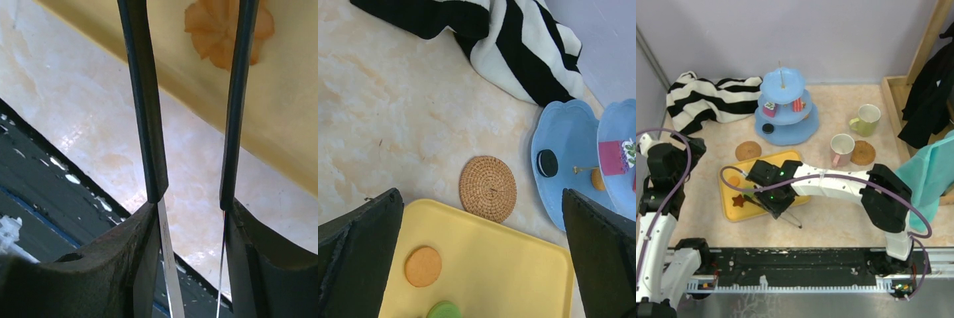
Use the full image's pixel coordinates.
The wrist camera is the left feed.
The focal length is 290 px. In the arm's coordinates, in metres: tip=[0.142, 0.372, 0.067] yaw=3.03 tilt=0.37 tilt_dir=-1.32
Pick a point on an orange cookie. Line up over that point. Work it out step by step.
Orange cookie: pixel (215, 28)
Where the gripper would land: (206, 151)
Error right in the picture ≈ 0.006 m
Error up in the picture ≈ 0.080 m
Picture right, in the arm's axes = (cos(yaw), sin(yaw)) = (cos(3.03), sin(3.03)) = (-0.994, 0.111)
Picture up, in the arm's axes = (-sin(yaw), cos(yaw)) = (-0.111, -0.994)
Move = error right · picture right + error up · picture up = 0.006 · (-0.994, 0.111) + 0.080 · (-0.111, -0.994) = (-0.015, -0.079) m
Target = tip + move = (0.142, 0.372) + (-0.015, -0.079) = (0.127, 0.293) m
Distance to move = √((-0.015)² + (-0.079)²) = 0.080 m
Already lined up (within 0.02 m)? 0.080 ≥ 0.02, so no
